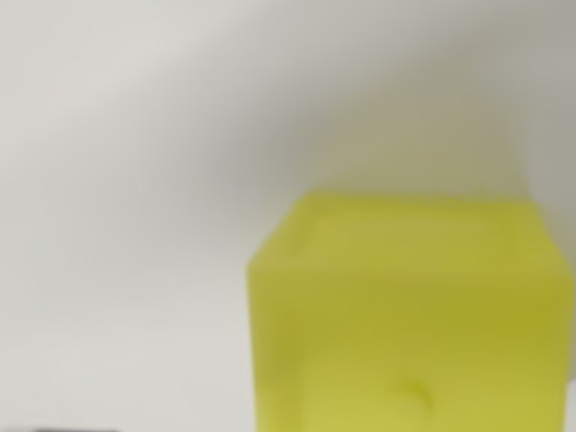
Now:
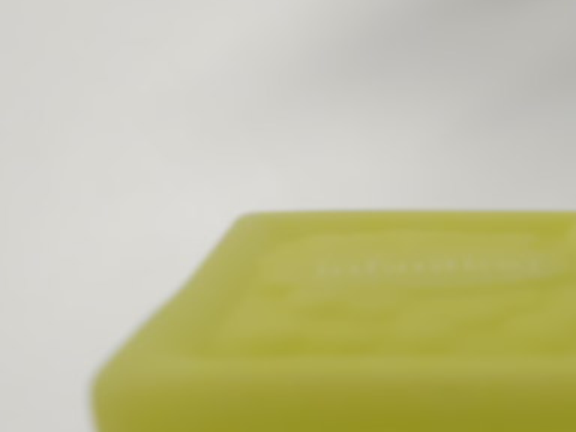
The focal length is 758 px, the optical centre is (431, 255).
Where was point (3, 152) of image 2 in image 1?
out of view
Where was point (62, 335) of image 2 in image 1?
out of view
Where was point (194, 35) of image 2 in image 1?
out of view
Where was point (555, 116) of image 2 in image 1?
out of view
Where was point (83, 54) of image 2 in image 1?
out of view
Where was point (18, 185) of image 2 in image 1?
out of view
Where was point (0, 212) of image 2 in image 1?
out of view
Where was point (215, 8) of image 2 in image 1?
out of view
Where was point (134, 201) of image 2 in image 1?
out of view
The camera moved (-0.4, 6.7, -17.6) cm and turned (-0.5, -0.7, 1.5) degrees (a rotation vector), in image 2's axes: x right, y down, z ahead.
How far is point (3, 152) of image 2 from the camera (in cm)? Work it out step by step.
Same point in image 1: out of view, so can't triangulate
Depth ~ 36.0 cm
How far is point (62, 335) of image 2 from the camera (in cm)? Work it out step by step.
Same point in image 1: out of view, so can't triangulate
Depth ~ 38.5 cm
